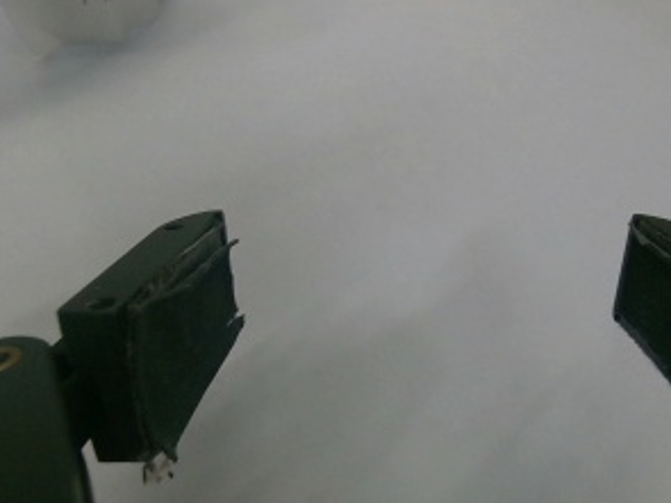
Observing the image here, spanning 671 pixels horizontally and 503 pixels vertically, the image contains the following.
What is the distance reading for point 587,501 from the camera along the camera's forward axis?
0.113m

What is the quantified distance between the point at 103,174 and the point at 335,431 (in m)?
0.100

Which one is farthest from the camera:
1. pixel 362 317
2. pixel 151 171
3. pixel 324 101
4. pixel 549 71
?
pixel 549 71

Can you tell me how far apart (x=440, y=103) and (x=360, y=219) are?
6.3 cm

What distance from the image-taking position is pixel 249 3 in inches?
7.96

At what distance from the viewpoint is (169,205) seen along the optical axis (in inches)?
5.86

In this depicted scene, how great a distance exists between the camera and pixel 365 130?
0.171 metres

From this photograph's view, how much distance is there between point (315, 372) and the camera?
0.126 meters

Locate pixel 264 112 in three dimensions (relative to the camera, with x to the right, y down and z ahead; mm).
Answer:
(-23, -47, 172)

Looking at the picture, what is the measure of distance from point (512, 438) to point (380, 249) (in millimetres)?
63

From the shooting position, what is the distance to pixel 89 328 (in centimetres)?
6.7

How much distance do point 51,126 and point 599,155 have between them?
0.606ft

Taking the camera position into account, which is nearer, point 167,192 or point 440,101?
point 167,192

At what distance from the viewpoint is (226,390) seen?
0.401 ft

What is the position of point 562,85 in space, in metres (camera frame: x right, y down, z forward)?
(0.094, -0.069, 0.193)

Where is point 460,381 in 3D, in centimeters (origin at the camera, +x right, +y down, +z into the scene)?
(3.3, 3.4, 12.6)

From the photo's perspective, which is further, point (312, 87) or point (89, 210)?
point (312, 87)

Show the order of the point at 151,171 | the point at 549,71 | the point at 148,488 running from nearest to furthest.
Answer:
the point at 148,488
the point at 151,171
the point at 549,71

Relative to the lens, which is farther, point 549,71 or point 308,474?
point 549,71

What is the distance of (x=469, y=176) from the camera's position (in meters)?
0.163

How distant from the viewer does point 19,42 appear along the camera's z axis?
17.9cm

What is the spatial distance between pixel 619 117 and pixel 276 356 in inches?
6.40

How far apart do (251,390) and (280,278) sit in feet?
0.102
